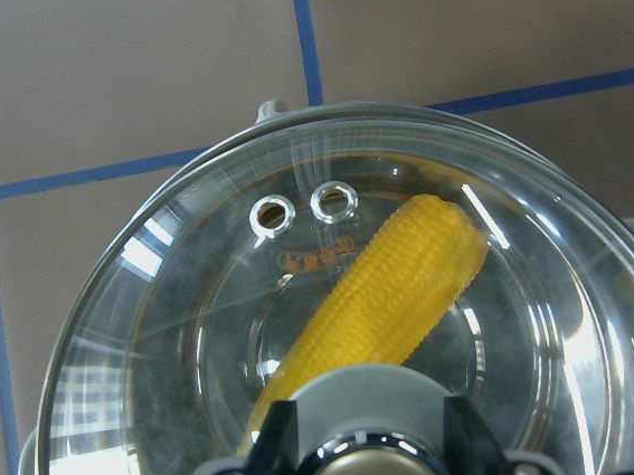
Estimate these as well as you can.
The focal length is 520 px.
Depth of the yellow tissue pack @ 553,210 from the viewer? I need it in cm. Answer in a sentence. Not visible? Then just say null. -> null
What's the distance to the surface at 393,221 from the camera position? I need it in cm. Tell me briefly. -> Somewhere near 25 centimetres.
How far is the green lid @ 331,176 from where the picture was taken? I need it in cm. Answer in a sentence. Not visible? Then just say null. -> null
